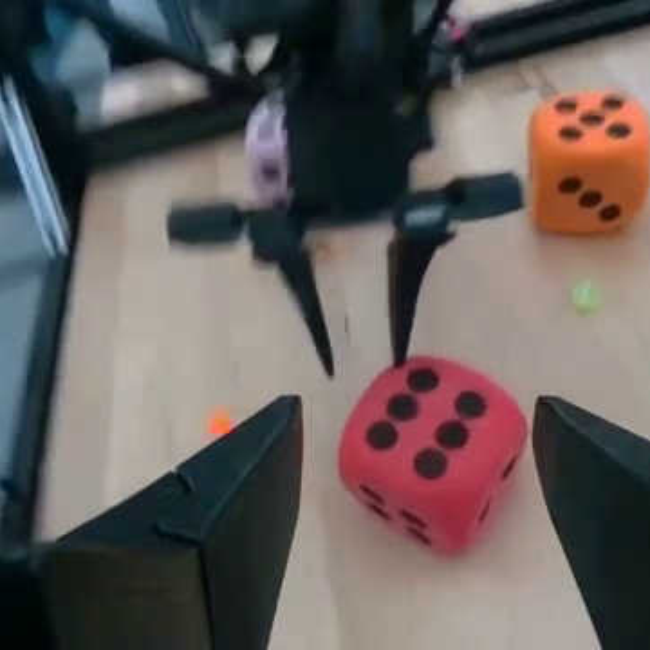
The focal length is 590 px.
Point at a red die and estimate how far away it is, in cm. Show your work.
Position in the image: (432, 445)
Endpoints: (357, 403), (502, 487)
Apparent size = √((502 - 357)² + (487 - 403)²) = 168 px
Actual size ≈ 8.6 cm
Depth = focal length · actual size / apparent size = 590 · 8.6 / 168 = 30.2 cm
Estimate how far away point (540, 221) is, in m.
0.458
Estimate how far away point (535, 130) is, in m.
0.430
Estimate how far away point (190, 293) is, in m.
0.493
